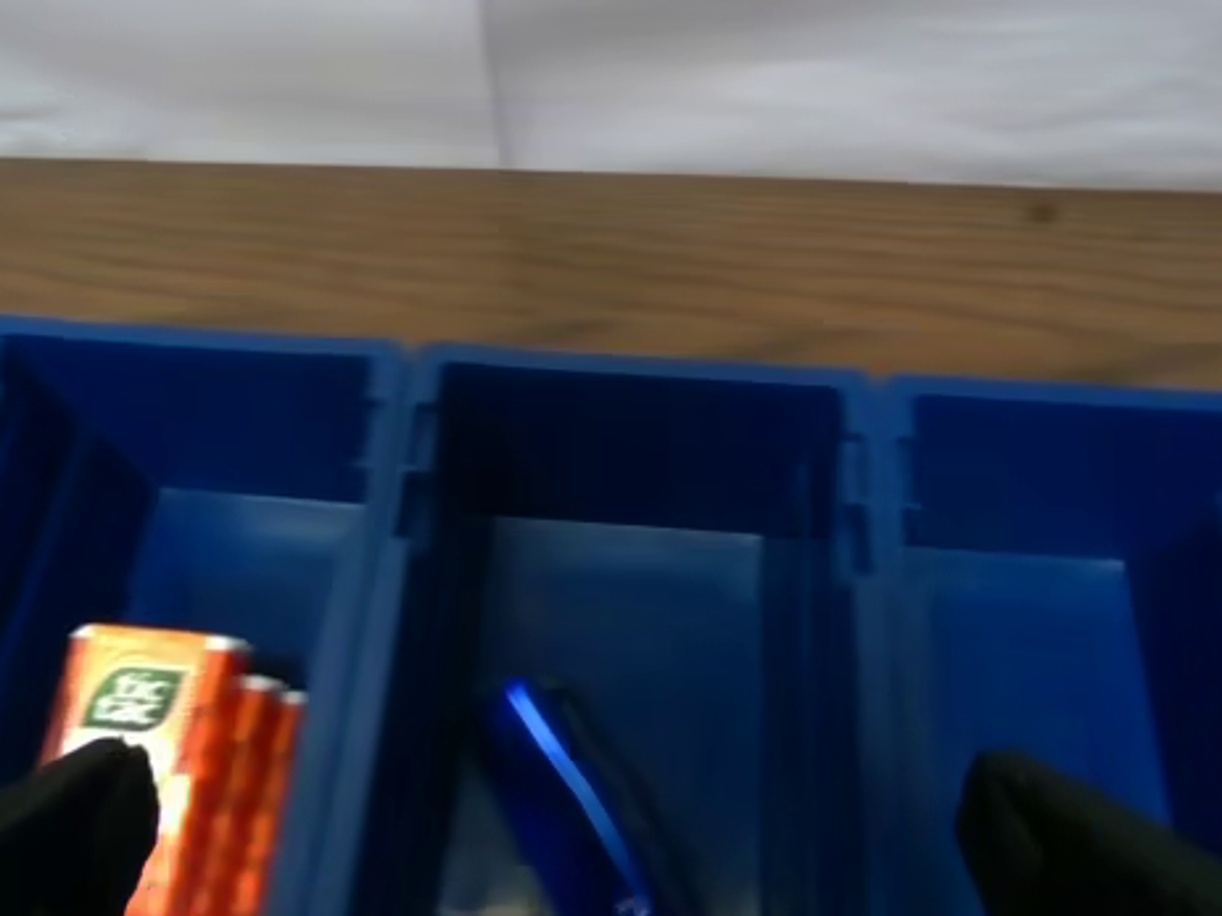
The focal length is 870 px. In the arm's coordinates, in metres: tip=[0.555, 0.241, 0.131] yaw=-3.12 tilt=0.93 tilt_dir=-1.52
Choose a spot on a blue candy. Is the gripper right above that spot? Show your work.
Blue candy: pixel (571, 766)
Spot straight below the gripper: (586, 810)
Offset right in the picture ≈ -0.004 m
Offset up in the picture ≈ 0.009 m
Picture right, in the arm's axes = (cos(yaw), sin(yaw)) = (cos(-3.12), sin(-3.12)) = (-1.000, -0.022)
Picture up, in the arm's axes = (-sin(yaw), cos(yaw)) = (0.022, -1.000)
Move = offset right · picture right + offset up · picture up = -0.004 · (-1.000, -0.022) + 0.009 · (0.022, -1.000) = (0.004, -0.009) m
Goal = tip + move = (0.555, 0.241) + (0.004, -0.009) = (0.559, 0.232) m
Distance to move = √(0.004² + (-0.009)²) = 0.010 m
Lined up (within 0.02 m)? 0.010 < 0.02, so yes
